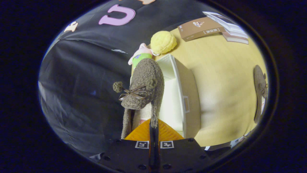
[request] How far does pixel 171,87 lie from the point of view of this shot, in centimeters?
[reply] Roughly 35.0 centimeters from the viewpoint.
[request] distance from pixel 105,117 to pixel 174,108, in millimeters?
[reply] Looks like 622 millimeters.
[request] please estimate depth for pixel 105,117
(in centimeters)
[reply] Depth: 56.3 centimeters.
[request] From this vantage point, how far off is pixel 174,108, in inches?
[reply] Depth: 12.7 inches.
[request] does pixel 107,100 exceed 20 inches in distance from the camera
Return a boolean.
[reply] true
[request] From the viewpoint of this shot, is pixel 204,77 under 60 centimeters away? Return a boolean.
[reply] true
